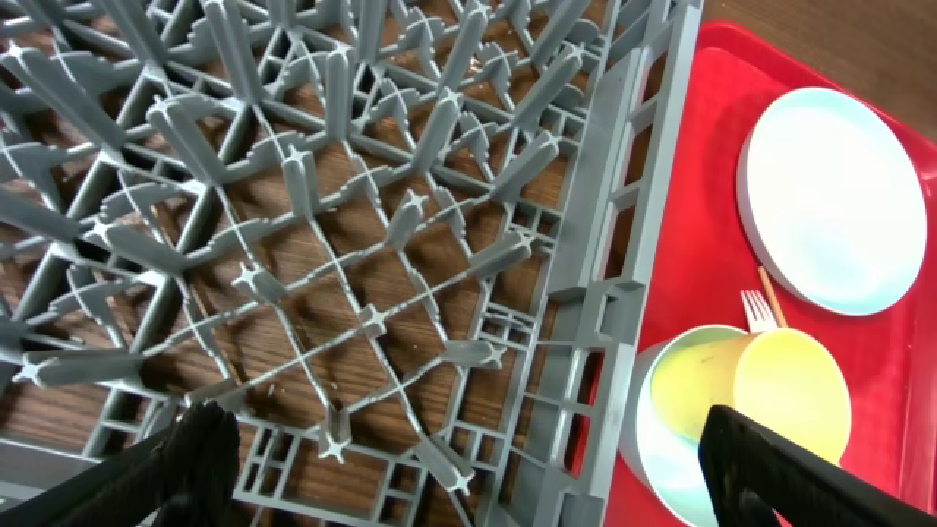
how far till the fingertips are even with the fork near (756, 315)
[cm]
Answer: 22.4
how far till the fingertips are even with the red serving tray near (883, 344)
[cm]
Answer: 24.7
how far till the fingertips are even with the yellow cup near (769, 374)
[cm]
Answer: 12.4
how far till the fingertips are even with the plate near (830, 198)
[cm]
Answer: 30.1
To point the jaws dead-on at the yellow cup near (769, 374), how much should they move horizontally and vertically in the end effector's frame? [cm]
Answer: 15.6 right and 8.6 down
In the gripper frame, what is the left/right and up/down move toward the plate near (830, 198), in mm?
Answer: 297 right and 49 down
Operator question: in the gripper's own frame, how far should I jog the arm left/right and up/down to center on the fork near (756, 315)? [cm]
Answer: 21.1 right and 11.3 down
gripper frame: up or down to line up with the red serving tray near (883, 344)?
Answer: down
